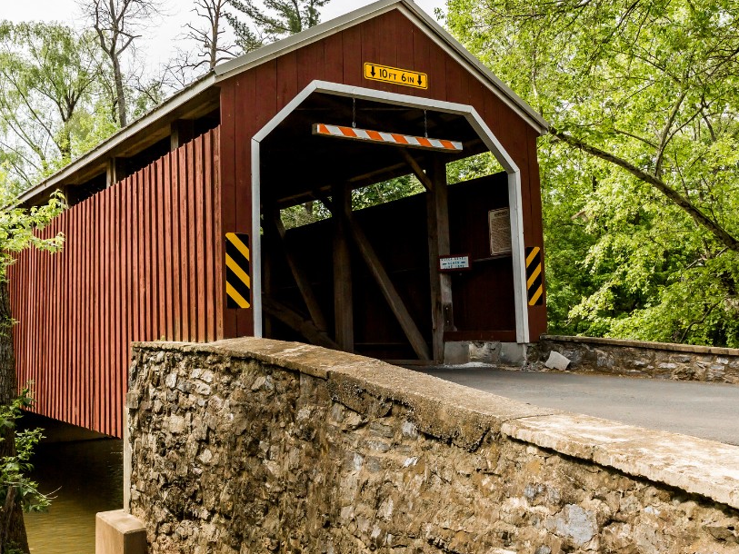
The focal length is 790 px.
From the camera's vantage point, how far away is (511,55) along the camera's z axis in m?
12.6

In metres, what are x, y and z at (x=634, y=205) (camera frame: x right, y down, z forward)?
(4.40, -1.18, 12.74)

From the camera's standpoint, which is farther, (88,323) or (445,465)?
(88,323)

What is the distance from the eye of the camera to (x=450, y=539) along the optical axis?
3.58 meters

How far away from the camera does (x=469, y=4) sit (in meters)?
12.5

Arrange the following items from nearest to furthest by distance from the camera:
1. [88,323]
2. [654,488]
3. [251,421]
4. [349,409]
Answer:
[654,488] < [349,409] < [251,421] < [88,323]

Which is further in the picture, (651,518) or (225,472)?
(225,472)

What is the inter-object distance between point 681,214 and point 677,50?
343cm

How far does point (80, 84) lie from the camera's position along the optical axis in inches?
1081

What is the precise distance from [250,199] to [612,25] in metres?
6.36

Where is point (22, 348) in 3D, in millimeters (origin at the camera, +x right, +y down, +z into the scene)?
(-4912, 1012, 11522)

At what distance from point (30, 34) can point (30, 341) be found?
65.3ft

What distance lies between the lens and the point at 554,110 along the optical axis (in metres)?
12.6

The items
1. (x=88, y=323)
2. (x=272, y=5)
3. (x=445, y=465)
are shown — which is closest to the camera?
(x=445, y=465)

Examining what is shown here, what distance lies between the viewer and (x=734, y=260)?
12.2 m

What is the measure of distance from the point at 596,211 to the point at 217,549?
10.0m

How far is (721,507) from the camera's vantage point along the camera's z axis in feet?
7.49

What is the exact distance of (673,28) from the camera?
406 inches

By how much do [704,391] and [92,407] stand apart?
6561mm

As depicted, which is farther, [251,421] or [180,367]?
[180,367]

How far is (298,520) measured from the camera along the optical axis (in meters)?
5.03

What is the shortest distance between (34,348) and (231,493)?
630cm

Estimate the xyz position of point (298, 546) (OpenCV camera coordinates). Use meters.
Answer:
(-0.44, 1.70, 5.01)
